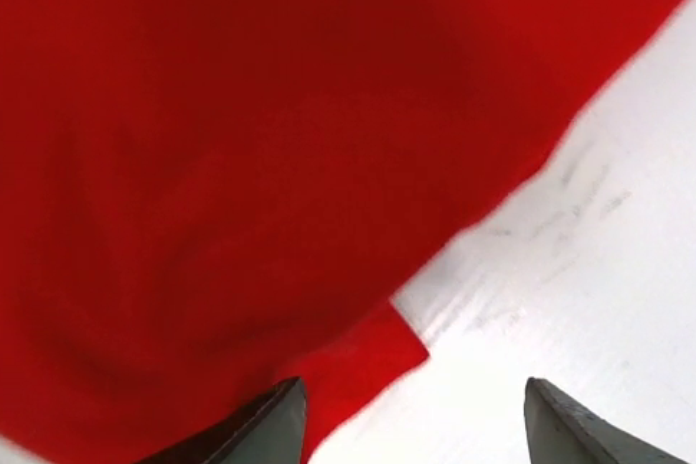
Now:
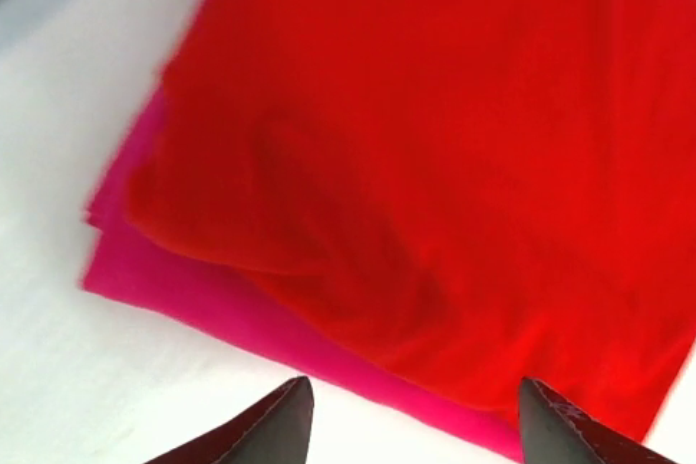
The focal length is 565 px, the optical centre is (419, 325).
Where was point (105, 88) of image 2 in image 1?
out of view
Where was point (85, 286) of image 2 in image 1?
out of view
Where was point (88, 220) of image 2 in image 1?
out of view
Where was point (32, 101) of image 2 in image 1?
out of view
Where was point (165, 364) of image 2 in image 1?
out of view
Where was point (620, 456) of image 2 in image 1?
on the gripper
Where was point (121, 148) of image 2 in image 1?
out of view
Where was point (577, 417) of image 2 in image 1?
on the gripper
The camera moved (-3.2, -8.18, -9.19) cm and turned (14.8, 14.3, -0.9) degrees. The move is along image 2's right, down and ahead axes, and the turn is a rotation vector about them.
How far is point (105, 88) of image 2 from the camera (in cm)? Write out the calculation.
Match in image 1: out of view, so can't triangulate
Depth ≈ 19.3 cm
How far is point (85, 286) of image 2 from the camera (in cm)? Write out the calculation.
Match in image 1: out of view, so can't triangulate
Depth ≈ 19.6 cm
